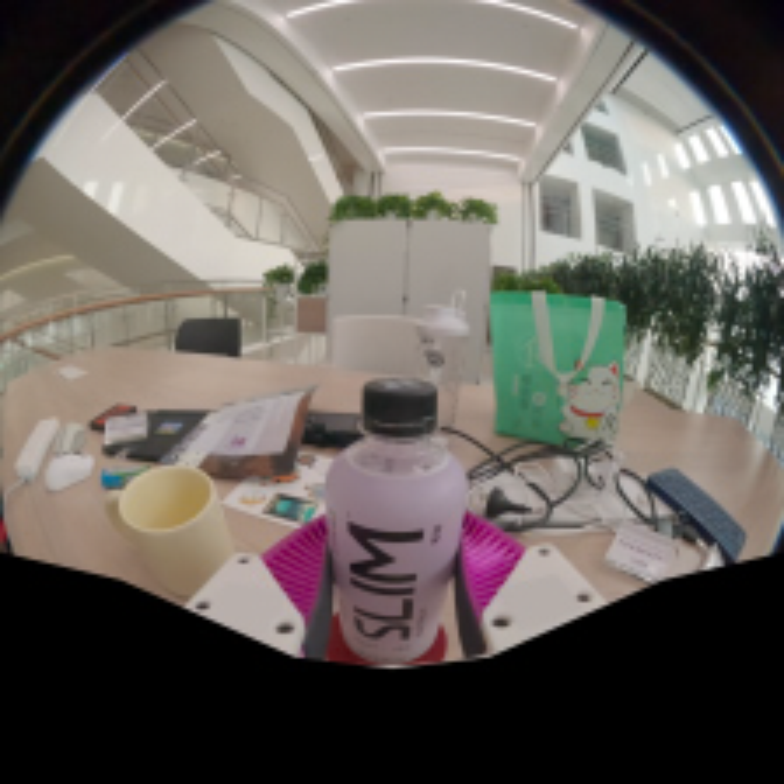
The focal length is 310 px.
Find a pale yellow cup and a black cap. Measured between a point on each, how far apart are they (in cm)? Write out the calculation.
Pale yellow cup: at (183, 502), depth ≈ 22.0 cm
Black cap: at (390, 407), depth ≈ 9.3 cm
Difference across the image ≈ 21.8 cm
Depth difference = 22.0 − 9.3 = 12.7 cm
Distance = √(difference across the image² + depth difference²) = √(21.8² + 12.7²) = 25.2 cm
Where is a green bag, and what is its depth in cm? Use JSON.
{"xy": [558, 358], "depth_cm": 44.9}
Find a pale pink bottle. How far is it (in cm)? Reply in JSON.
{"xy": [397, 498], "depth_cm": 8.7}
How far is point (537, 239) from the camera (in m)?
5.46
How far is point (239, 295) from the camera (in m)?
4.28
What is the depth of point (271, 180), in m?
4.43
